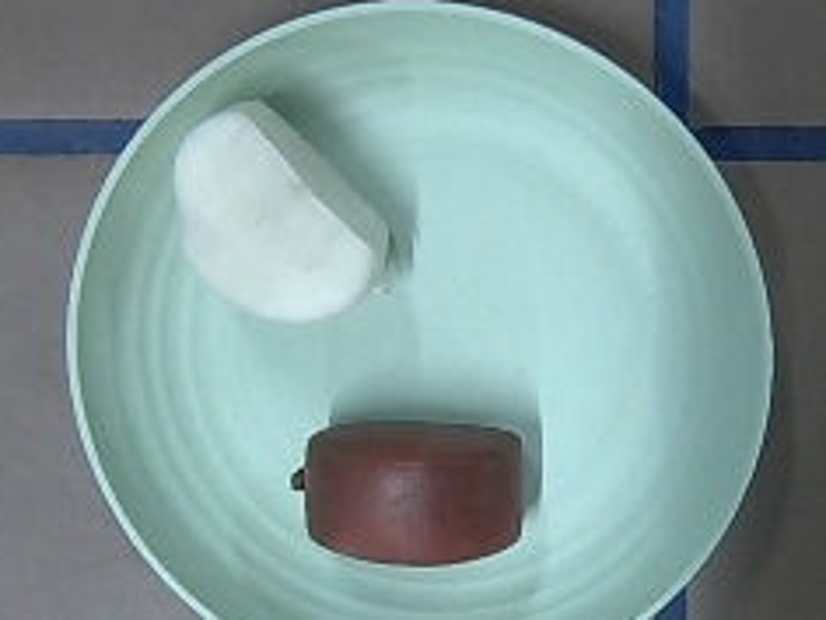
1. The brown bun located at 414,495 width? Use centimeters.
4.1 cm
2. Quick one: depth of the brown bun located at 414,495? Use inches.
18.1 in
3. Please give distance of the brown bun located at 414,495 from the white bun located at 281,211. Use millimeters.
87 mm
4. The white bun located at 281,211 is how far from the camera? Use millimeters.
454 mm
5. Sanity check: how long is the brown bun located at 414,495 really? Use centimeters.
6.2 cm
